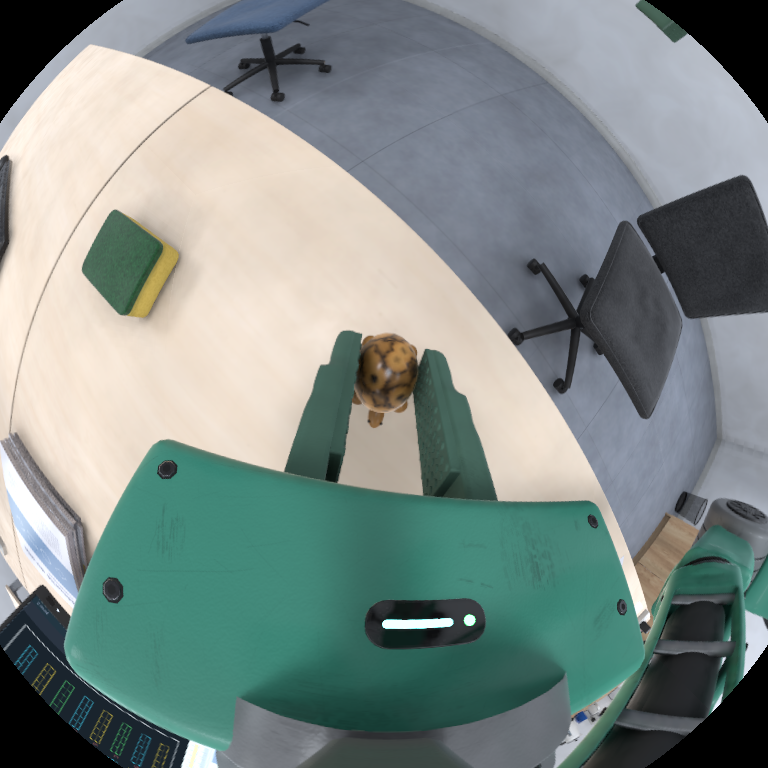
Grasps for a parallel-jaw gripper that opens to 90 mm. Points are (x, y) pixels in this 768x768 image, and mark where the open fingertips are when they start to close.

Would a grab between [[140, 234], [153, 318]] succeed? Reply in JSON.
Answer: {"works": false, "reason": "finger_hits_object"}

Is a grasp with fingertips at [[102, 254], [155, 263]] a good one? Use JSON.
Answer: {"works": false, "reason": "finger_hits_object"}

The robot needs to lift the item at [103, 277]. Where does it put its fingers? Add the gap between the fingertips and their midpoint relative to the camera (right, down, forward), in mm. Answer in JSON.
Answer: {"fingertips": [[133, 323], [161, 226]], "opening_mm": 86, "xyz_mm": [-201, -93, 162]}

